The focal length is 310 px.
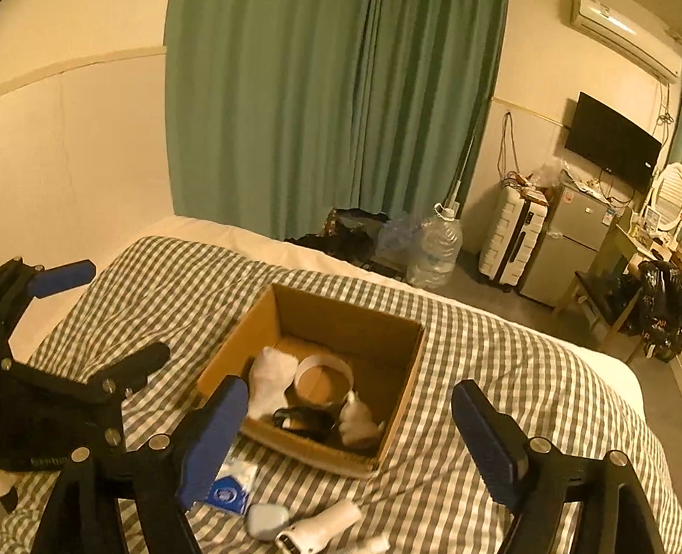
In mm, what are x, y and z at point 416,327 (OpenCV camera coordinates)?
(91, 61, 360)

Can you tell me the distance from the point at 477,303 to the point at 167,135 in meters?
1.69

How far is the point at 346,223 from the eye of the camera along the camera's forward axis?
2.14 m

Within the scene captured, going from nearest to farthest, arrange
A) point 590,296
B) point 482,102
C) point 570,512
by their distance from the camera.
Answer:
1. point 570,512
2. point 590,296
3. point 482,102

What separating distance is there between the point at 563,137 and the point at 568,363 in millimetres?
1867

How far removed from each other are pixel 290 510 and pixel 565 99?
7.571ft

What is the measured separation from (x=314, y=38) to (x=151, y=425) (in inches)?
65.12

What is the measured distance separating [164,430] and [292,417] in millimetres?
174

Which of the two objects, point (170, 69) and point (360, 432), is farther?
point (170, 69)

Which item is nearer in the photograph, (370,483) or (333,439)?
(370,483)

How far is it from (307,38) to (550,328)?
2074mm

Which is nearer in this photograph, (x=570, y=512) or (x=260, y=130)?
(x=570, y=512)

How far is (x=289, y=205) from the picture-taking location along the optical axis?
167.6cm

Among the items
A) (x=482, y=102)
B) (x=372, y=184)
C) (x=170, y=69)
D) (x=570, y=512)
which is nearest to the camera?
(x=570, y=512)

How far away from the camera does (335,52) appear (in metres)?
1.45

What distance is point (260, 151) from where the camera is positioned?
1.25 m

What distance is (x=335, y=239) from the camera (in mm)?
1921

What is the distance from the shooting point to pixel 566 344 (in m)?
0.56

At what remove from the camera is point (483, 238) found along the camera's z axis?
2037mm

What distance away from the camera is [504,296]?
1.71m

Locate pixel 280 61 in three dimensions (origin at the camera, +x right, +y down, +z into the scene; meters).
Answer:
(-0.275, -0.968, 1.101)

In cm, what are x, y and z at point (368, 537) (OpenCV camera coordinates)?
(2.5, 26.6, 22.7)

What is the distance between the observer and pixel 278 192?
59.21 inches
